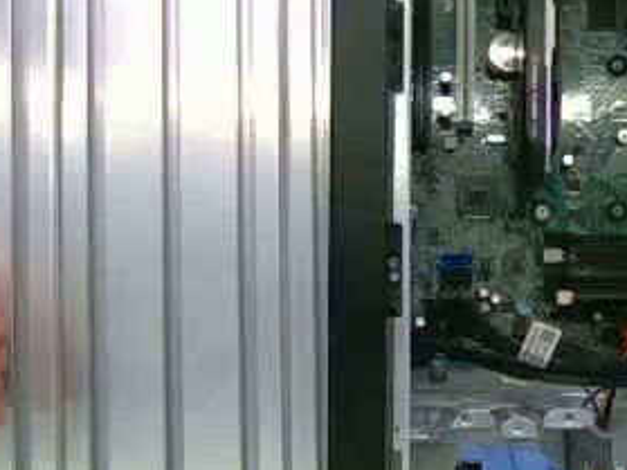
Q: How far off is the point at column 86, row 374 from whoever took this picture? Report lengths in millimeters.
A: 489 mm
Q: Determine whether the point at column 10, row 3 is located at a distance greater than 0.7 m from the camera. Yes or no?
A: no
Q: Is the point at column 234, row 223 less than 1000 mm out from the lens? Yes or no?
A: yes
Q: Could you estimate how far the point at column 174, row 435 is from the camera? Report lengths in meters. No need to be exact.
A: 0.48 m
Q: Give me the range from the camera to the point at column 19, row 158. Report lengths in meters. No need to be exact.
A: 0.51 m
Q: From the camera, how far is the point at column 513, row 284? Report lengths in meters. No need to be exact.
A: 0.44 m
